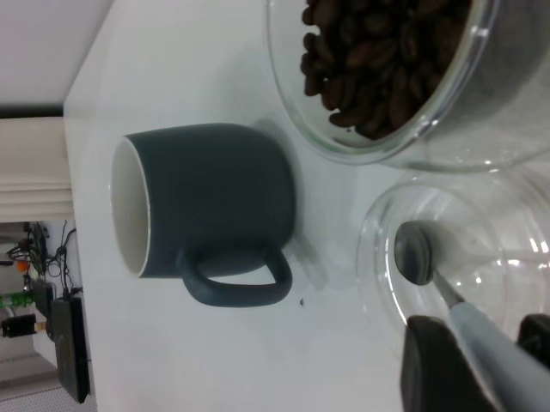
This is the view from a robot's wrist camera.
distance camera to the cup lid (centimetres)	Not in the image
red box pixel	Can't see any red box
pixel of the coffee beans	<387, 61>
grey cup in view	YES
shallower of the spot at pixel <35, 332> and the spot at pixel <69, 334>	spot at pixel <69, 334>
less depth (the spot at pixel <59, 369> vs the spot at pixel <28, 98>)	spot at pixel <28, 98>
